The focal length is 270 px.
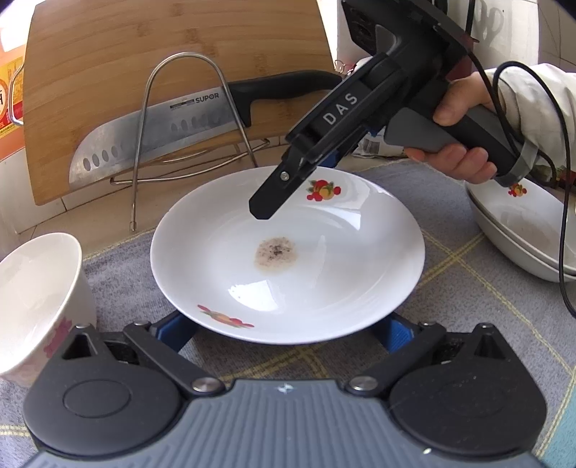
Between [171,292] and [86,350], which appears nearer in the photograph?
[86,350]

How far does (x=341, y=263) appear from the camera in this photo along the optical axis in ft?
0.59

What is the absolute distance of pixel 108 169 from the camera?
20.0 cm

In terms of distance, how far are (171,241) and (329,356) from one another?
119 mm

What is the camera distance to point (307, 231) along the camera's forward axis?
0.20 meters

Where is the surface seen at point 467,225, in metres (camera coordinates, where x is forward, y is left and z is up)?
(0.228, -0.186, 0.016)

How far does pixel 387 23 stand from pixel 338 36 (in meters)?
0.28

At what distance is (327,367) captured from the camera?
131mm

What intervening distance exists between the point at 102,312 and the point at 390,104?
0.767 ft

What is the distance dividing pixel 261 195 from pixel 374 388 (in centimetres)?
12.9

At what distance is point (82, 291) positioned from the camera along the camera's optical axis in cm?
11.6

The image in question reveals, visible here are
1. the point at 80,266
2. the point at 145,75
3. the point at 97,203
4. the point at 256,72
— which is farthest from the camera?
the point at 97,203

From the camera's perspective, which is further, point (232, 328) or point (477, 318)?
point (477, 318)

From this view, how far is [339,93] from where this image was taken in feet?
0.39

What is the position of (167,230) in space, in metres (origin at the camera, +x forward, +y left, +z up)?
(0.167, 0.078, 0.007)

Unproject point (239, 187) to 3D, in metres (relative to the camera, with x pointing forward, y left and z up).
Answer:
(0.218, 0.038, 0.045)

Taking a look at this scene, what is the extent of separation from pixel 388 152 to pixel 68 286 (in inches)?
15.48

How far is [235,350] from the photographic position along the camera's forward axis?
140 millimetres

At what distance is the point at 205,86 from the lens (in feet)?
0.71

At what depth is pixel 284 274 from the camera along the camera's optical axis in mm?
173

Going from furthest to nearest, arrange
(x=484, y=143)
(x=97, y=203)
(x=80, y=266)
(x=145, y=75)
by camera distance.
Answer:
1. (x=97, y=203)
2. (x=145, y=75)
3. (x=484, y=143)
4. (x=80, y=266)

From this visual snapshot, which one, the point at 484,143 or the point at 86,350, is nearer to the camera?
the point at 86,350

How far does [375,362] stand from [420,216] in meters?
0.17
